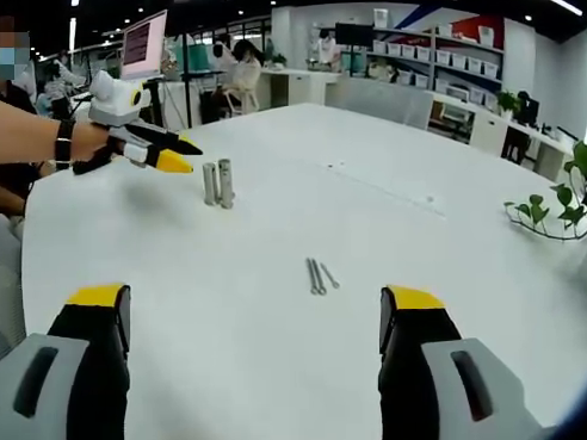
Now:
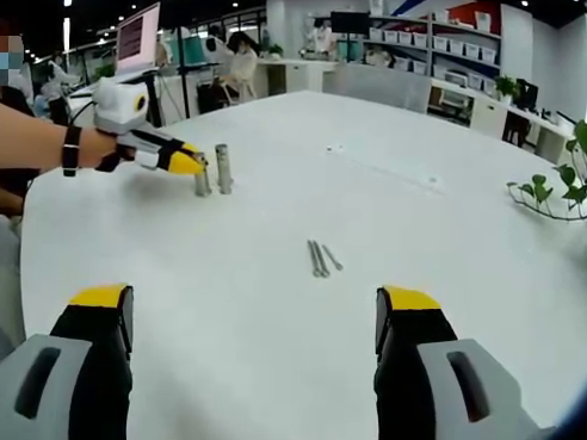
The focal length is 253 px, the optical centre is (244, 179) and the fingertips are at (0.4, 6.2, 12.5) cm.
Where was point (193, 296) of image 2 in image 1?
[192, 306]
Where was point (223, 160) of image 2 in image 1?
[226, 175]
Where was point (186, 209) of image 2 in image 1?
[187, 220]
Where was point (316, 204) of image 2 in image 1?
[315, 221]
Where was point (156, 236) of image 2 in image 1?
[156, 245]
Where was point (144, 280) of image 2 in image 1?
[143, 286]
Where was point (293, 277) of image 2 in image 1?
[291, 293]
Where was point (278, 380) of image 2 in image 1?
[275, 390]
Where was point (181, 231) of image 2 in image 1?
[182, 242]
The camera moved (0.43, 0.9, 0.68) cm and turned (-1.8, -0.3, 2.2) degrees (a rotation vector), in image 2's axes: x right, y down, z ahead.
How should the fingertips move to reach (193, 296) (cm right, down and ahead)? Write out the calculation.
Match in image 1: (192, 306)
Lens distortion: too large to triangulate
Estimated depth ≈ 22.0 cm
Right of the camera ≈ -4.8 cm
Down from the camera ≈ 11.1 cm
Offset = (right, down, depth) − fingertips = (-4.8, 11.1, 22.0) − (0.4, 6.2, 12.5) = (-5.2, 4.9, 9.5) cm
If I closed now, would that point be between the fingertips? no
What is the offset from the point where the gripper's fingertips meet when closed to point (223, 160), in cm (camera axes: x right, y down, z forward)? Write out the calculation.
Match in image 1: (226, 175)
Lens distortion: small
With the camera's turn undone = (226, 175) rotated by (1.8, 0.3, -2.2) degrees = (227, 168)
Disparity in y = 168 − 160 = 8 px, too small to triangulate
Estimated depth ≈ 35.7 cm
Right of the camera = (x − centre x) × depth / focal length = (223 − 244) × 35.7 / 253 = -3.0 cm
Down from the camera = (y − centre y) × depth / focal length = (160 − 179) × 35.7 / 253 = -2.7 cm
Offset = (right, down, depth) − fingertips = (-3.0, -2.7, 35.7) − (0.4, 6.2, 12.5) = (-3.4, -8.9, 23.2) cm
If I closed now, would that point be between the fingertips? no
